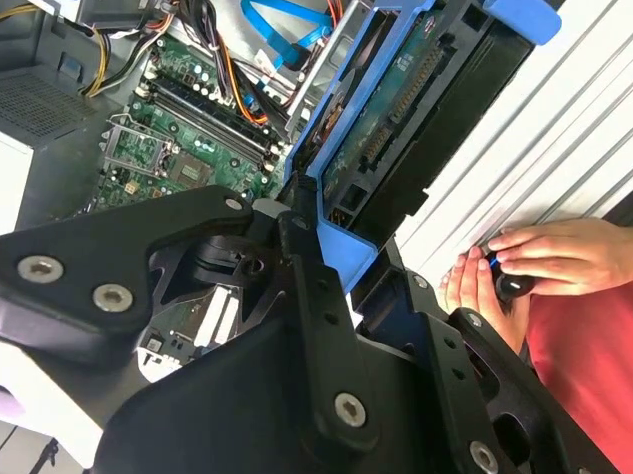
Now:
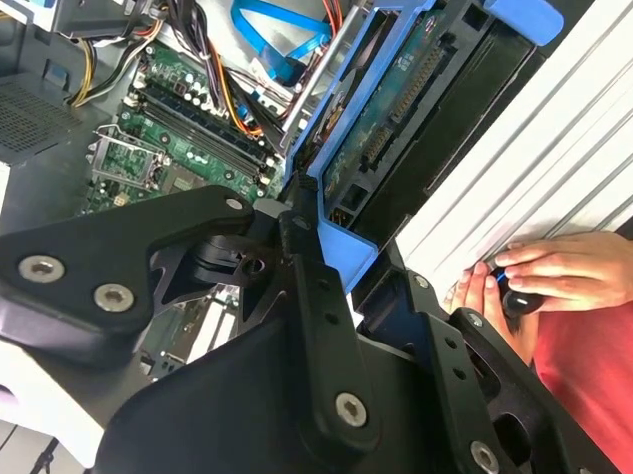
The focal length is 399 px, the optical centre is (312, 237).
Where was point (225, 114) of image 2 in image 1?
[232, 103]
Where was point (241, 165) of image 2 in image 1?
[246, 153]
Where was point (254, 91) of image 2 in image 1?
[259, 81]
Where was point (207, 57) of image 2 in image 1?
[216, 48]
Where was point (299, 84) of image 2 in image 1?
[302, 73]
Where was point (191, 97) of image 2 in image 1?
[199, 87]
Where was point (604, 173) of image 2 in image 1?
[592, 161]
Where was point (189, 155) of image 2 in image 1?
[197, 143]
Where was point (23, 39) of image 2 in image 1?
[40, 33]
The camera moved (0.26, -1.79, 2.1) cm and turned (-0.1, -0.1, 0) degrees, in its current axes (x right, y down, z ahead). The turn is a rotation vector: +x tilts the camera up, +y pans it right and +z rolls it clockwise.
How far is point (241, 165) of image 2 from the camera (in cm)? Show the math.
Match in image 1: (246, 153)
Lens distortion: small
Without the rotation = (246, 153) rotated by (0.1, 0.1, 0) degrees = (247, 152)
Shift in y = 152 - 165 = -13 px
Pixels from centre = 152 - 237 = -85 px
Depth = (focal length * move down - pixels from centre * move ahead) / shift = (399 * (-1.79) - (-85) * 2.1) / (-13) = (-714.21 - (-178.5)) / (-13) = -535.71 / (-13) = 41.2 cm
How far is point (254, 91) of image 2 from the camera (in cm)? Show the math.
Match in image 1: (259, 81)
Lens distortion: small
Without the rotation = (259, 81) rotated by (0.1, 0.1, 0) degrees = (260, 80)
Shift in y = 80 - 91 = -11 px
Pixels from centre = 80 - 237 = -157 px
Depth = (focal length * move down - pixels from centre * move ahead) / shift = (399 * (-1.79) - (-157) * 2.1) / (-11) = (-714.21 - (-329.7)) / (-11) = -384.51 / (-11) = 35.0 cm
